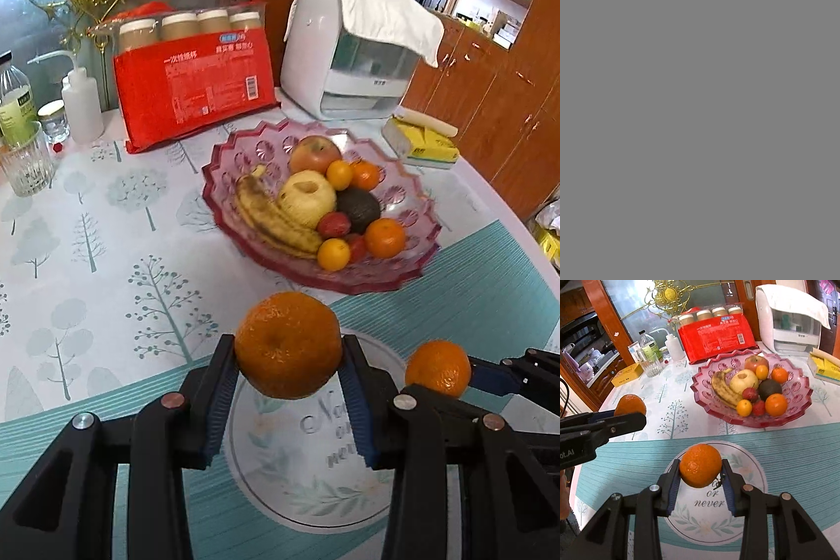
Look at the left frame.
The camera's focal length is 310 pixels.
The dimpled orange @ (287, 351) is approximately 0.039 m in width.
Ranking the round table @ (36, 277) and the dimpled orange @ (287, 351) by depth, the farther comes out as the round table.
